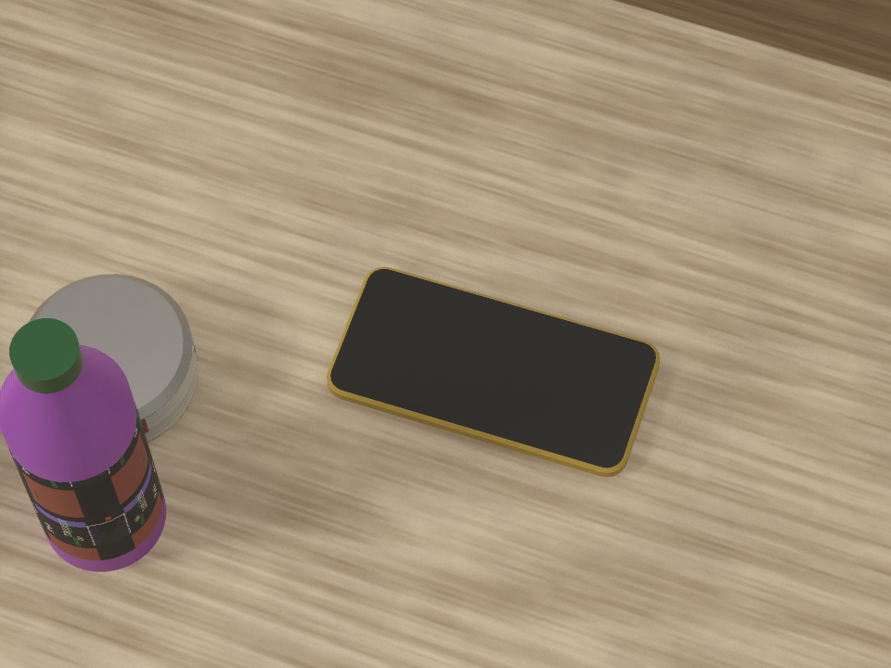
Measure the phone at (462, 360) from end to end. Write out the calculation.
Physical size ≈ 15.5 cm
Opposite edges: (346, 326), (642, 414)
Size in pixels = √((642 − 346)² + (414 − 326)²) = 309 px
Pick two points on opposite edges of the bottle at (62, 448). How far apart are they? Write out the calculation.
Physical size ≈ 5.9 cm
Opposite edges: (16, 464), (141, 423)
Size in pixels = √((141 − 16)² + (464 − 423)²) = 132 px
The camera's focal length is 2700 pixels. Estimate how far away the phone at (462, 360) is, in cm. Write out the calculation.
Depth = focal length × physical size ÷ size in pixels = 2700 × 15.5 ÷ 309 = 135.4 cm
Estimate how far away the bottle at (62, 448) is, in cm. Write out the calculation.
Depth = focal length × physical size ÷ size in pixels = 2700 × 5.9 ÷ 132 = 120.7 cm
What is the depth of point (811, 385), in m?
1.342
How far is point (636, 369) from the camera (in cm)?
133.9
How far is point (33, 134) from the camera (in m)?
1.421
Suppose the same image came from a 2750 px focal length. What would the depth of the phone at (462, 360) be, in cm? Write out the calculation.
Depth = focal length × physical size ÷ size in pixels = 2750 × 15.5 ÷ 309 = 137.9 cm
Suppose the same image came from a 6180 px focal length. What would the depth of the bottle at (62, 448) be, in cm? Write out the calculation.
Depth = focal length × physical size ÷ size in pixels = 6180 × 5.9 ÷ 132 = 276.2 cm
